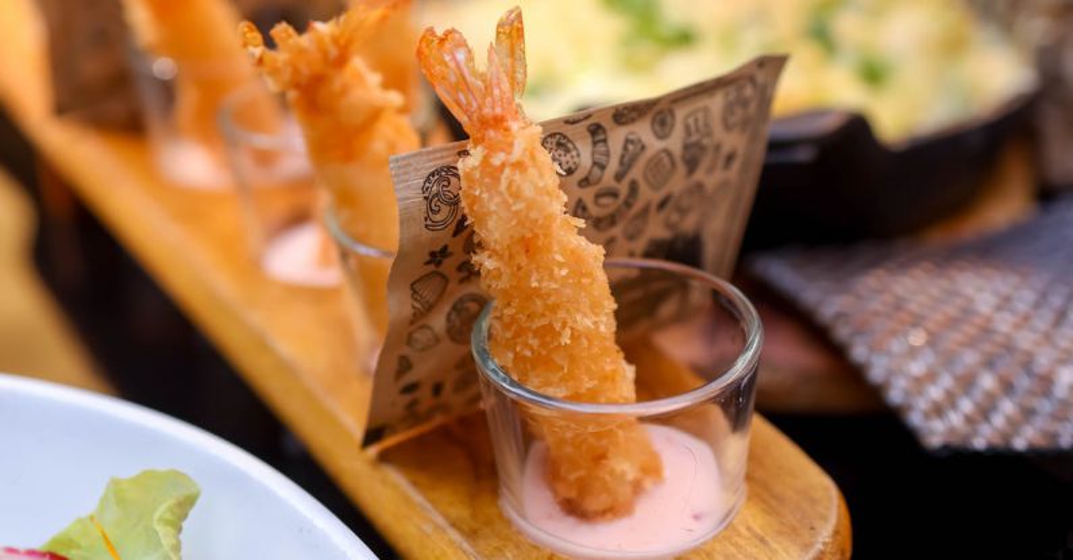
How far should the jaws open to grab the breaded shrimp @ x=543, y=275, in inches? ~0.9 inches
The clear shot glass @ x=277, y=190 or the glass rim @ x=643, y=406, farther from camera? the clear shot glass
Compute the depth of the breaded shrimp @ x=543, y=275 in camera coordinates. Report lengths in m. ~0.321 metres
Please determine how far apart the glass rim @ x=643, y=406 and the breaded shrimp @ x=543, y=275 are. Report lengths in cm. ~3.3 centimetres
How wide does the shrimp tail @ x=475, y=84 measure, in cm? ~2.6 centimetres
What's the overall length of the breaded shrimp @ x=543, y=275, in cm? ~10.4 centimetres
